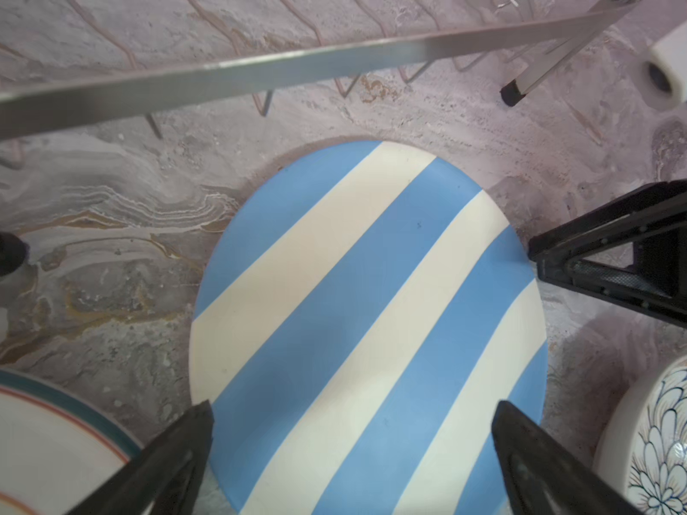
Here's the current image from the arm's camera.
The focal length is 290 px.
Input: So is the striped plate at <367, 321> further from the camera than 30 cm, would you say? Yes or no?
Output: no
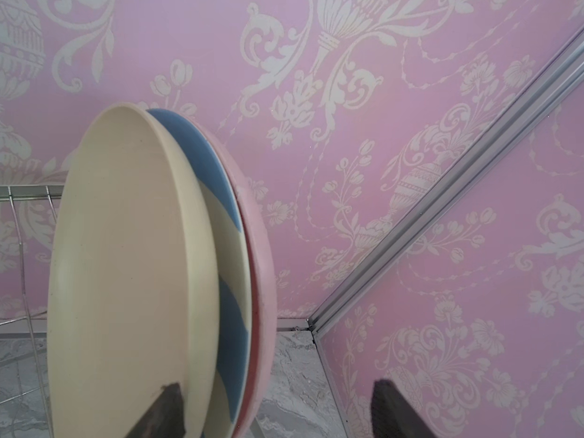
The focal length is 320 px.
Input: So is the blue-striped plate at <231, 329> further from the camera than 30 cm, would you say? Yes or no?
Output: no
